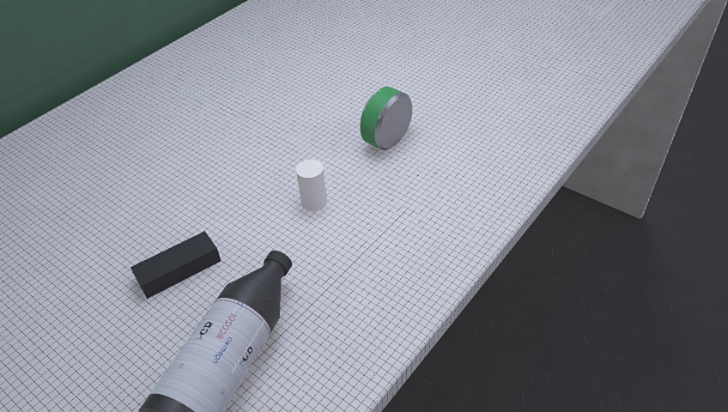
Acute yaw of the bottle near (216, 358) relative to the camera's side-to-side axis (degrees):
67
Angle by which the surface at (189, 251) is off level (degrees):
0
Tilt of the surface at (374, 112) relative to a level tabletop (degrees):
44
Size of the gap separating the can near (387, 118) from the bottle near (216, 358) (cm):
23.2
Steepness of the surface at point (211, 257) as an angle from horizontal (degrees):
89
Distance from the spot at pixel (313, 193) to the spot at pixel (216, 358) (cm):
26.7
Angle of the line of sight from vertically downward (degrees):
45
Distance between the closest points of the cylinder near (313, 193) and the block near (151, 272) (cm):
12.8
